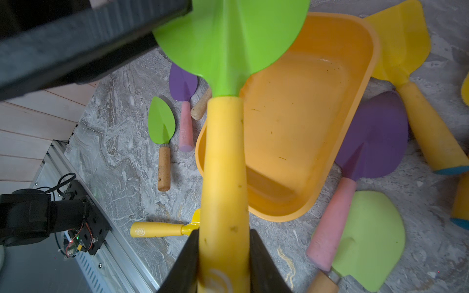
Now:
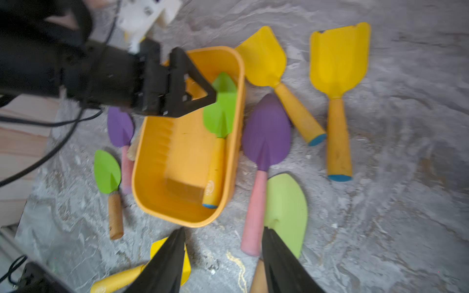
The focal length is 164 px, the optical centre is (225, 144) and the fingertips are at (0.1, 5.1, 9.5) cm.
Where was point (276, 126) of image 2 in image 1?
[389, 135]
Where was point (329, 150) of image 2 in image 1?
[463, 187]
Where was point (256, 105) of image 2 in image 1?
[365, 101]
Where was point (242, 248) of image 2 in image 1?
[308, 254]
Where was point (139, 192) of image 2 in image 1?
[201, 157]
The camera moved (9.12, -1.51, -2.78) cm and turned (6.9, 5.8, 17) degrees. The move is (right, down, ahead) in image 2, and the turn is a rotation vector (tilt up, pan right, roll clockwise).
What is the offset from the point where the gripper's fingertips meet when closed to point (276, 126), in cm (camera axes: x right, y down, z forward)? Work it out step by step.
Match in image 1: (389, 135)
Lens distortion: small
Without the rotation = (389, 135) rotated by (-6.9, -5.8, -17) degrees = (351, 114)
Disparity in x = 351 − 276 = 75 px
Pixels from centre = 351 − 225 = 126 px
Depth = (focal length × move right − pixels from centre × move ahead) / disparity = (164 × 9.12 − 126 × (-2.78)) / 75 = (1495.68 − (-350.28)) / 75 = 1845.96 / 75 = 24.6 cm
Right of the camera ≈ 7.8 cm
Down from the camera ≈ -2.5 cm
From the fingertips = (right, down, depth) − fingertips = (7.8, -2.5, 24.6) − (0.1, 5.1, 9.5) = (7.7, -7.6, 15.1) cm
Between the fingers? no
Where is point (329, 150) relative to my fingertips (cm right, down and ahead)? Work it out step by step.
Match in image 1: (463, 187)
Lens distortion: small
Without the rotation = (463, 187) rotated by (-6.9, -5.8, -17) degrees = (425, 139)
Disparity in x = 425 − 329 = 96 px
Pixels from centre = 425 − 225 = 200 px
Depth = (focal length × move right − pixels from centre × move ahead) / disparity = (164 × 9.12 − 200 × (-2.78)) / 96 = (1495.68 − (-556)) / 96 = 2051.68 / 96 = 21.4 cm
Right of the camera = (x − centre x) × depth / focal length = (329 − 225) × 21.4 / 164 = 13.6 cm
Down from the camera = (y − centre y) × depth / focal length = (150 − 144) × 21.4 / 164 = 0.8 cm
From the fingertips = (right, down, depth) − fingertips = (13.6, 0.8, 21.4) − (0.1, 5.1, 9.5) = (13.5, -4.3, 11.9) cm
Between the fingers? no
